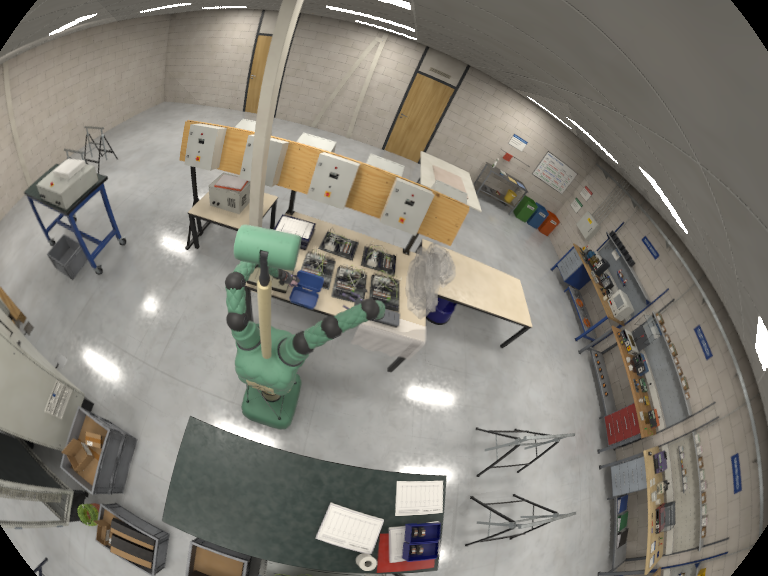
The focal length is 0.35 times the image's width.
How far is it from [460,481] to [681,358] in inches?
162.27

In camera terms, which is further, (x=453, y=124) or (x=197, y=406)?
(x=453, y=124)

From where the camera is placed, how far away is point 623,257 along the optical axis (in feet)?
12.850

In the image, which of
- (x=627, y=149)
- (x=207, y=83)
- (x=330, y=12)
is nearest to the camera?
(x=627, y=149)

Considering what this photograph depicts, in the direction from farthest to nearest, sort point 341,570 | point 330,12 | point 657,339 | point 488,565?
point 657,339 → point 330,12 → point 488,565 → point 341,570

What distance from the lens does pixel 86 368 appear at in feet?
4.589

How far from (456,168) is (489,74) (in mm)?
2262

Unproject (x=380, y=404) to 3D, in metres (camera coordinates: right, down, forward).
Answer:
(-0.034, 1.121, 2.453)

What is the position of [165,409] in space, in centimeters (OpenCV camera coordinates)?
(-188.8, 105.0, 164.7)

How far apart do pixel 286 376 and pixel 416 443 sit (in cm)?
165.6

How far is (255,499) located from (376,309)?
114.9 cm

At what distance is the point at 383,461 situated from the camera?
210.8 cm

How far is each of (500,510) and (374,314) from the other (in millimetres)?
2719

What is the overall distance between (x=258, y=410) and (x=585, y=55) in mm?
2822

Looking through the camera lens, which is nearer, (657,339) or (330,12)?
(330,12)

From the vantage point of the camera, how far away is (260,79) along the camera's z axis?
188.39 inches

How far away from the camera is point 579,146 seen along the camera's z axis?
198.43 inches

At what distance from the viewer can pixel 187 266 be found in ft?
8.314

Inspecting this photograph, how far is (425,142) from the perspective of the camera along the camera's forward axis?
5873 mm

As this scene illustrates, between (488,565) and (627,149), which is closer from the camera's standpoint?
(627,149)

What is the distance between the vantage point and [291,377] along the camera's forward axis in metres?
1.335

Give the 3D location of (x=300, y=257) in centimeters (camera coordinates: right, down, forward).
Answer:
(-71.5, -26.1, 224.4)

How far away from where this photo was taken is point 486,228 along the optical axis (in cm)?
542.9
